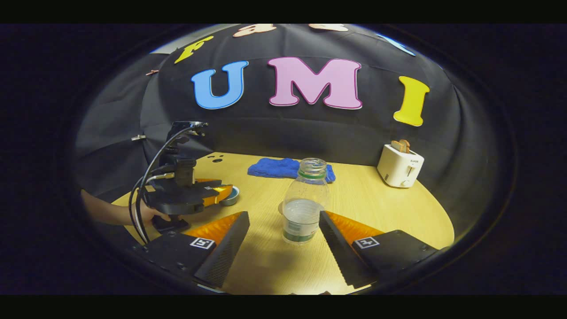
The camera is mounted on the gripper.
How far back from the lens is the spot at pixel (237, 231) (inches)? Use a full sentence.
The estimated depth of the spot at pixel (237, 231) from the camera is 4.2 inches.
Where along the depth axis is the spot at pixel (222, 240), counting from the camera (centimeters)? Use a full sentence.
The camera sees the spot at pixel (222, 240) at a depth of 8.0 centimeters.
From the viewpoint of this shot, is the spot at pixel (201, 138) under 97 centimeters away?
yes
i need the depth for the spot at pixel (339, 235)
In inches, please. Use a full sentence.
The camera sees the spot at pixel (339, 235) at a depth of 3.5 inches.
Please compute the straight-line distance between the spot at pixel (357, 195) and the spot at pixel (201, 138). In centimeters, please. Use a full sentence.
The distance from the spot at pixel (357, 195) to the spot at pixel (201, 138) is 85.0 centimeters.
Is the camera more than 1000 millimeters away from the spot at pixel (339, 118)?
no
